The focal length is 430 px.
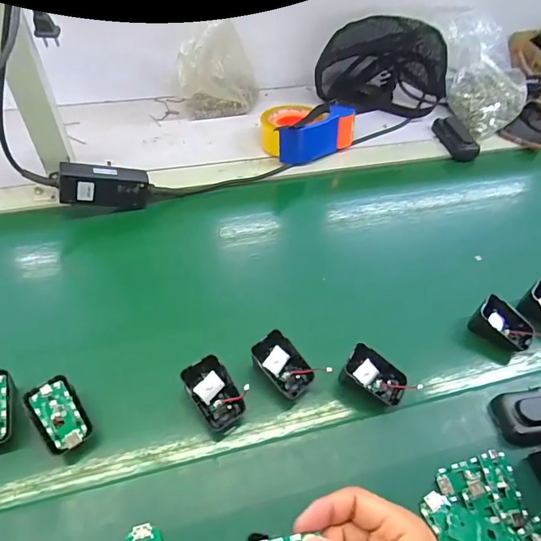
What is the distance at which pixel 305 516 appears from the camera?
0.871ft

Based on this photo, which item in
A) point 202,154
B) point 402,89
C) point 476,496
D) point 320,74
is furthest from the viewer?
point 402,89

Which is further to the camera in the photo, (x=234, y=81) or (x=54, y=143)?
(x=234, y=81)

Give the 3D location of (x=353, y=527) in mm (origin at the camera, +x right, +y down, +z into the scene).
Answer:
(53, 165, 274)

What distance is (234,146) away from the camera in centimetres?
75.5

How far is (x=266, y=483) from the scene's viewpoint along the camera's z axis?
1.307 ft

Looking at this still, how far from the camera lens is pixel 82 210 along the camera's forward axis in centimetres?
66.1

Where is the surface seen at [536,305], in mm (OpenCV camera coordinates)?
(339, 45, 543)

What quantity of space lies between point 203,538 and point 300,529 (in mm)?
155

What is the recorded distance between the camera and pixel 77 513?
0.37 metres

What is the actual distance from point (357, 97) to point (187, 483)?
2.498 feet

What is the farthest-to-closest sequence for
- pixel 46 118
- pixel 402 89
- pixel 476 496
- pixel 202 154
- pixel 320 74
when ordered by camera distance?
pixel 402 89 > pixel 320 74 > pixel 202 154 > pixel 46 118 > pixel 476 496

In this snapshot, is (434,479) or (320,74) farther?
(320,74)

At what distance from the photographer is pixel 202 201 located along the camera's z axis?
0.67m

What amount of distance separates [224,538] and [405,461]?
186 millimetres

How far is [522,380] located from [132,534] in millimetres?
428

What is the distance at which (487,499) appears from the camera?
39.9cm

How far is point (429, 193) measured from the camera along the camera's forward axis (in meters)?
0.69

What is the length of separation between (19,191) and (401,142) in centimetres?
64.0

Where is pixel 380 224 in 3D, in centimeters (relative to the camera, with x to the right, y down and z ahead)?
(16.6, -7.0, 64.3)

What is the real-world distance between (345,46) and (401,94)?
0.20 meters

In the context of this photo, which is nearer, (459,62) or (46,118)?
(46,118)

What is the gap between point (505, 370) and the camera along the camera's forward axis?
0.50 m
